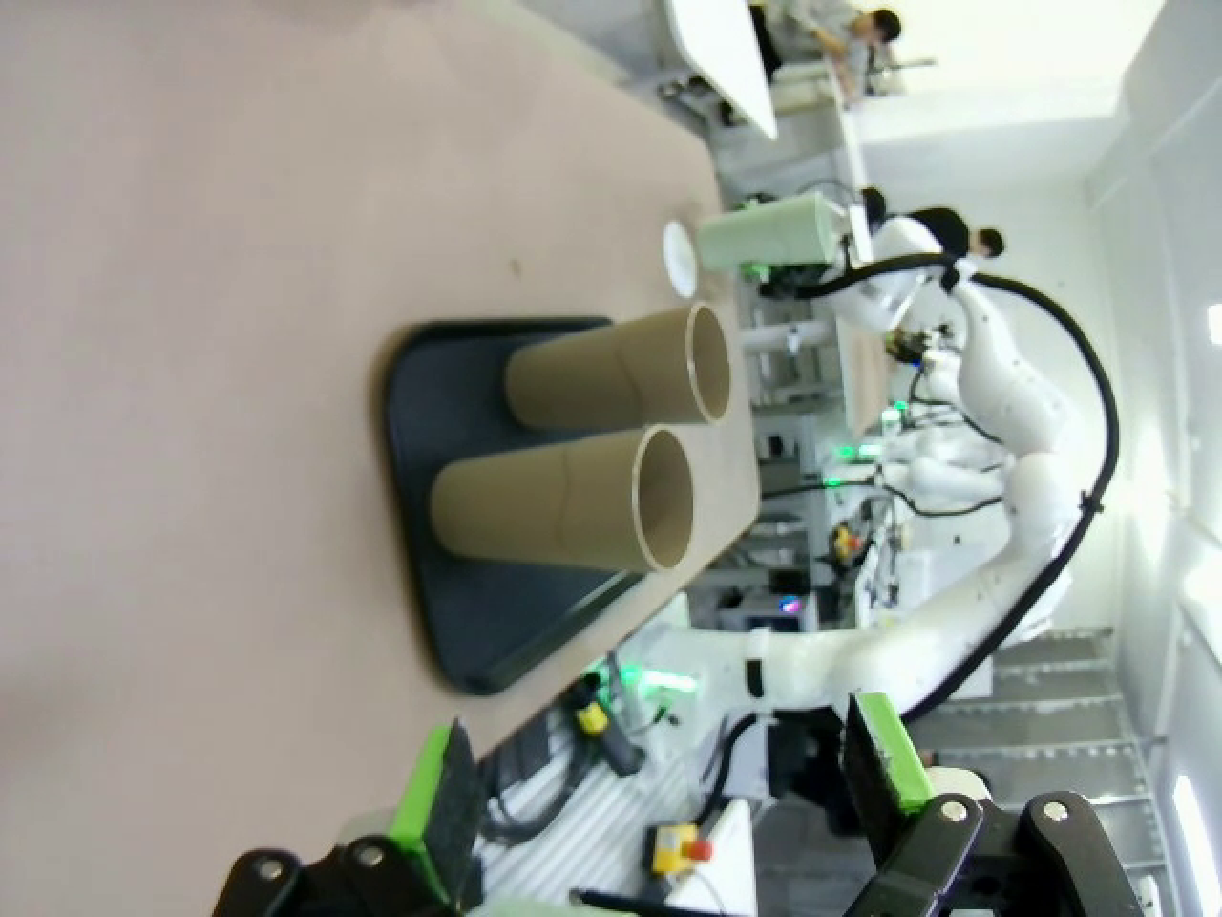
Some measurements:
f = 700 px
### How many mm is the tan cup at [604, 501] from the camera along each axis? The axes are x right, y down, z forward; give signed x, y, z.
(-5, 17, 371)

